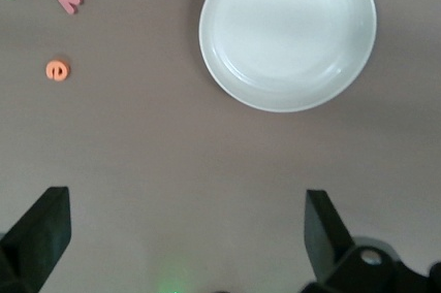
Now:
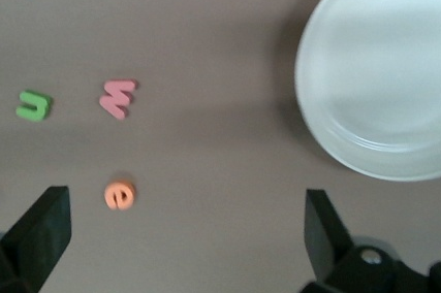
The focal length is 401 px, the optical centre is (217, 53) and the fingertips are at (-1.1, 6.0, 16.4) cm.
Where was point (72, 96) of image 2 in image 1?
out of view
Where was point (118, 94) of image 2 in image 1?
out of view
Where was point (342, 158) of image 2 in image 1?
[224, 85]
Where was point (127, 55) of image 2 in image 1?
out of view
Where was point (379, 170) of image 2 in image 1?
[249, 100]
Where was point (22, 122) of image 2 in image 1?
out of view
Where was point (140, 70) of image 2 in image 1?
out of view
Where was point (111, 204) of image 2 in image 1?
[49, 75]
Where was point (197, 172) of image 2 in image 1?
[118, 68]
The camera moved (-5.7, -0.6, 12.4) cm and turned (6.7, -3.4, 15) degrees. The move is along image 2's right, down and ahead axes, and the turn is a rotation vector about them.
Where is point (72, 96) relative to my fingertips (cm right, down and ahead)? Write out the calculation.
Match in image 1: out of view, so can't triangulate
Estimated depth ≈ 34.7 cm
Right of the camera = (x - centre x) * depth / focal length = (72 - 217) * 34.7 / 401 = -12.5 cm
Down from the camera = (y - centre y) * depth / focal length = (96 - 53) * 34.7 / 401 = 3.7 cm
From the fingertips = (right, down, depth) - fingertips = (-12.5, 3.7, 34.7) - (-1.1, 6.0, 16.4) = (-11.4, -2.3, 18.3) cm
Between the fingers? no
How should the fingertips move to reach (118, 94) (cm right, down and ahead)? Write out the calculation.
Match in image 1: out of view, so can't triangulate
Estimated depth ≈ 34.2 cm
Right of the camera = (x - centre x) * depth / focal length = (118 - 217) * 34.2 / 401 = -8.4 cm
Down from the camera = (y - centre y) * depth / focal length = (94 - 53) * 34.2 / 401 = 3.5 cm
From the fingertips = (right, down, depth) - fingertips = (-8.4, 3.5, 34.2) - (-1.1, 6.0, 16.4) = (-7.3, -2.5, 17.8) cm
Between the fingers? no
